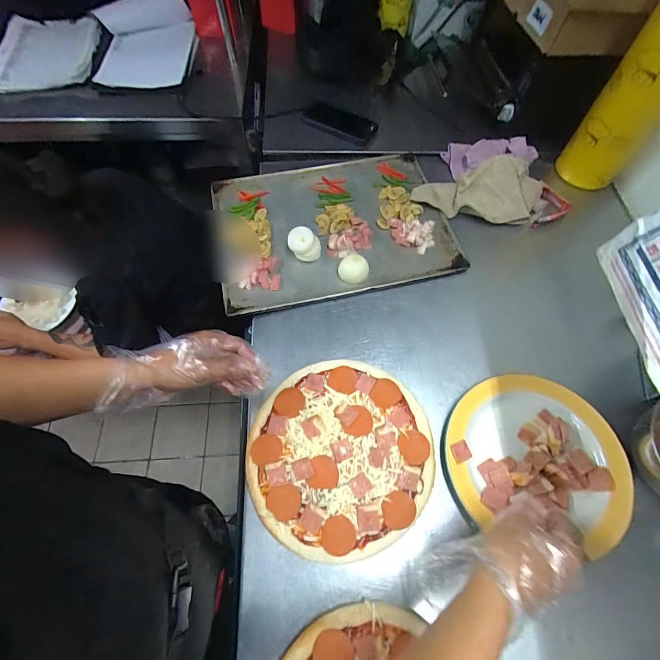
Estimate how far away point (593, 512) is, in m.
0.472
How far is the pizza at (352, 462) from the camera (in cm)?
48.5
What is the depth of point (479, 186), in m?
0.662
